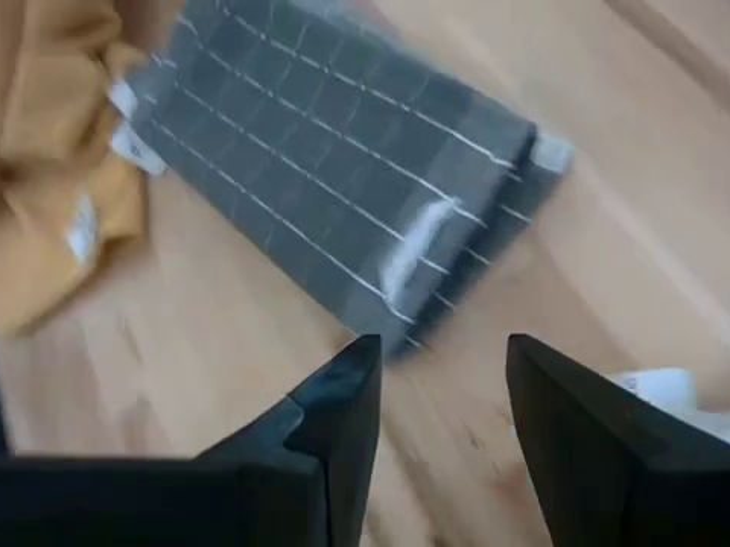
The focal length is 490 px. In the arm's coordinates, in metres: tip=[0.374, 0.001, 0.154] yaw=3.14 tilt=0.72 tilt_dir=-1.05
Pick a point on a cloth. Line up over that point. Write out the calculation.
Cloth: pixel (41, 195)
Spot straight below the gripper: (549, 376)
Error right in the image ~ -0.386 m
Error up in the image ~ 0.149 m
Image right, in the arm's axes = (cos(yaw), sin(yaw)) = (cos(3.14), sin(3.14)) = (-1.000, 0.002)
Image up, in the arm's axes = (-sin(yaw), cos(yaw)) = (-0.002, -1.000)
Move = error right * image right + error up * image up = -0.386 * (-1.000, 0.002) + 0.149 * (-0.002, -1.000) = (0.386, -0.150) m
Goal = tip + move = (0.374, 0.001) + (0.386, -0.150) = (0.760, -0.149) m
Distance to move = sqrt(0.386**2 + (-0.150)**2) = 0.414 m
Lined up to begin with (within 0.02 m)? 0.414 >= 0.02, so no
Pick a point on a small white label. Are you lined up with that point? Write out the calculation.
Small white label: pixel (128, 145)
Spot straight below the gripper: (549, 376)
Error right in the image ~ -0.294 m
Error up in the image ~ 0.176 m
Image right, in the arm's axes = (cos(yaw), sin(yaw)) = (cos(3.14), sin(3.14)) = (-1.000, 0.002)
Image up, in the arm's axes = (-sin(yaw), cos(yaw)) = (-0.002, -1.000)
Move = error right * image right + error up * image up = -0.294 * (-1.000, 0.002) + 0.176 * (-0.002, -1.000) = (0.294, -0.177) m
Goal = tip + move = (0.374, 0.001) + (0.294, -0.177) = (0.668, -0.176) m
Distance to move = sqrt(0.294**2 + (-0.177)**2) = 0.343 m
Lined up (within 0.02 m)? 0.343 >= 0.02, so no
